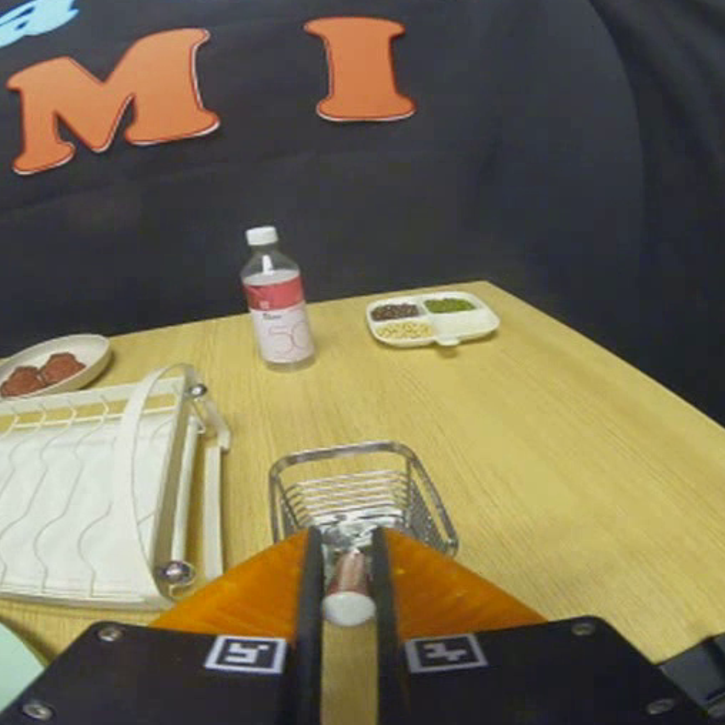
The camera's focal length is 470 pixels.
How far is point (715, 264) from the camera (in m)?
0.517
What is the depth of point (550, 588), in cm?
22.7
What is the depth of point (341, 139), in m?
0.616
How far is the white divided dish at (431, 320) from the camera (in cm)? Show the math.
Real size ≈ 17.3 cm
Edges: (367, 319), (500, 319)
Size in the image = 500 − 367 = 133 px
Distance from the camera = focal length × real size ÷ size in the image = 470 × 17.3 ÷ 133 = 61.1 cm
